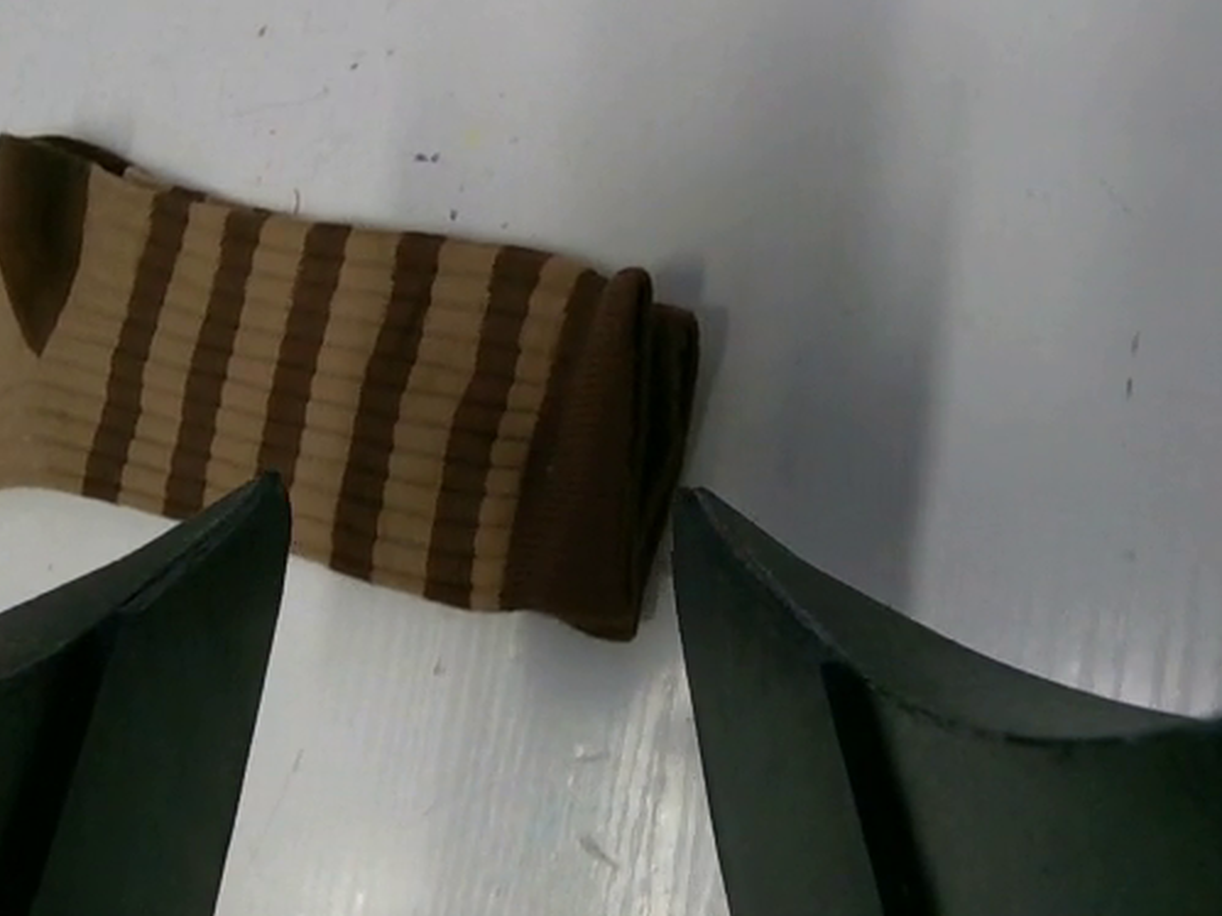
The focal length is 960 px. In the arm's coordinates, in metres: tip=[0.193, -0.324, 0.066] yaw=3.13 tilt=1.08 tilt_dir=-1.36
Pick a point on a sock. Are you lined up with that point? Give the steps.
Sock: at (113, 334)
Where the gripper would land if lowered vertically: (568, 513)
Gap right in the image: about -0.125 m
Gap up in the image: about 0.046 m
Image right, in the arm's axes = (cos(yaw), sin(yaw)) = (cos(3.13), sin(3.13)) = (-1.000, 0.012)
Image up, in the arm's axes = (-sin(yaw), cos(yaw)) = (-0.012, -1.000)
Move = gap right * image right + gap up * image up = -0.125 * (-1.000, 0.012) + 0.046 * (-0.012, -1.000) = (0.124, -0.048) m
Goal = tip + move = (0.193, -0.324) + (0.124, -0.048) = (0.317, -0.372) m
Distance to move = sqrt(0.124^2 + (-0.048)^2) = 0.133 m
Lined up (within 0.02 m)? 0.133 >= 0.02, so no
